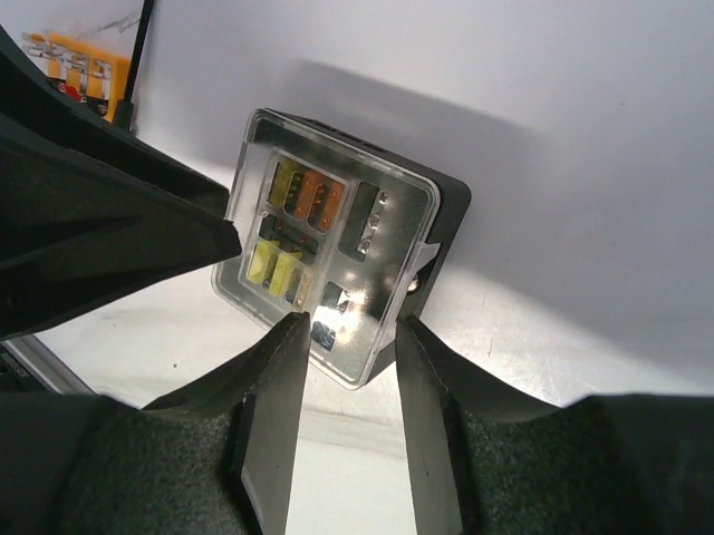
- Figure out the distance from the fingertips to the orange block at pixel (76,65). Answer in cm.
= 25.4
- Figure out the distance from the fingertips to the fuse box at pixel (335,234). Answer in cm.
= 3.3
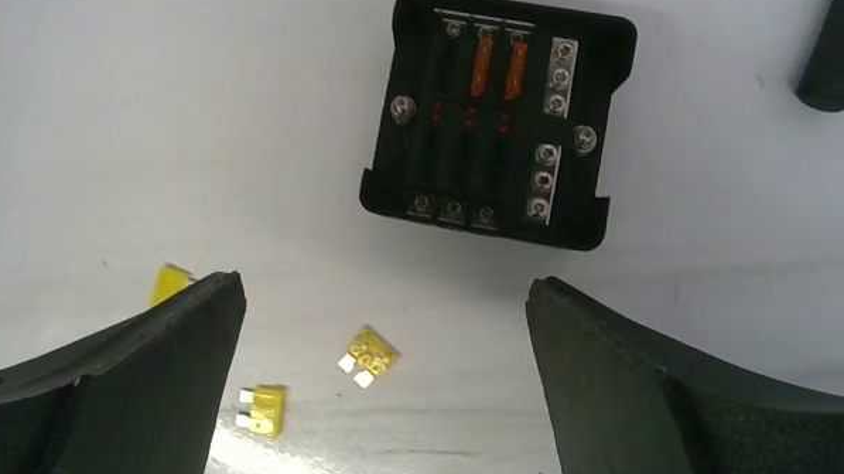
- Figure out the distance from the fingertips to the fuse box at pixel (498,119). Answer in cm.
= 9.1
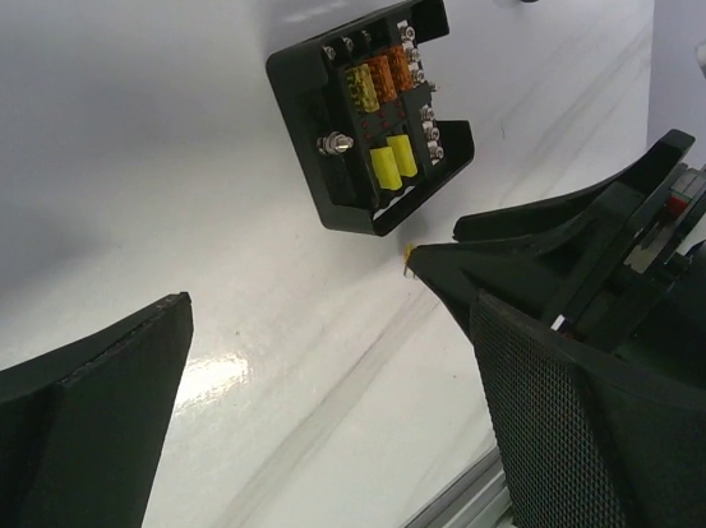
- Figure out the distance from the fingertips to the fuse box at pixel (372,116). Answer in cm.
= 10.0
